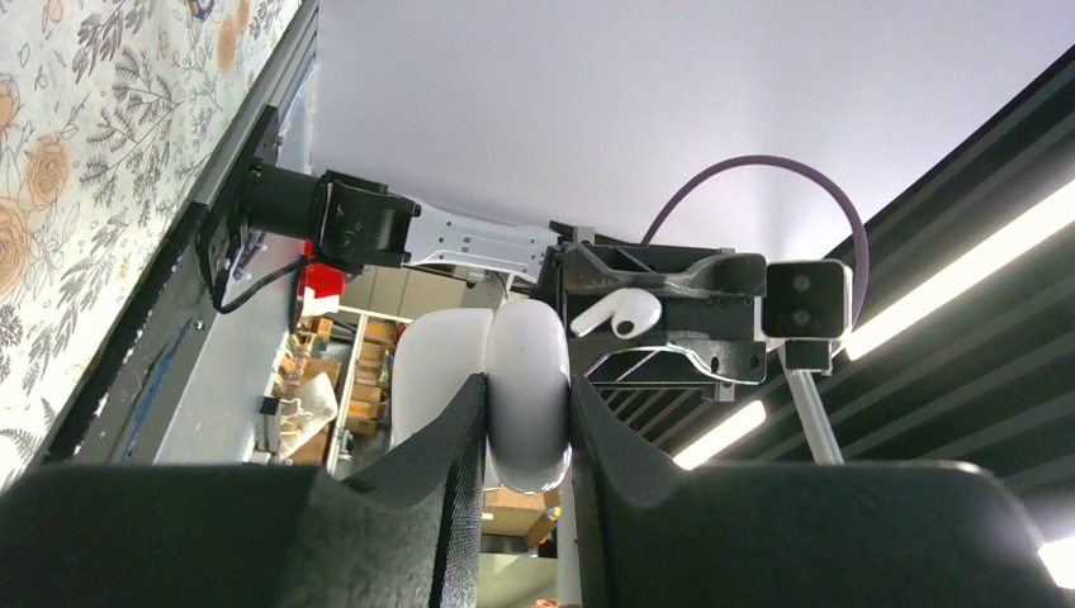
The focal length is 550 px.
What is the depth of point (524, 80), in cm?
75.5
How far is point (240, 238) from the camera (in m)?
0.47
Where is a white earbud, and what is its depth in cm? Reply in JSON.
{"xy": [629, 304], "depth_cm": 18.3}
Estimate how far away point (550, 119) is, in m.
0.81
